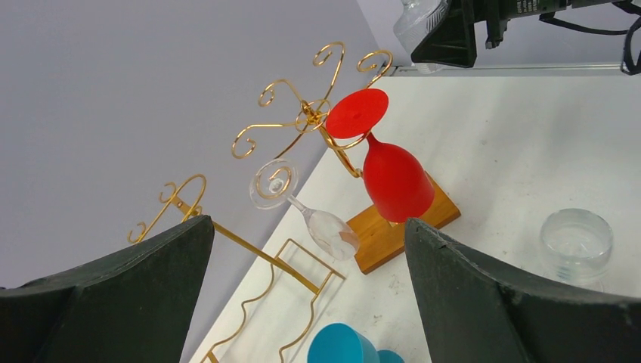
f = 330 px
Measured from the fingertips, the blue cup at [339, 345] is 37 cm away.
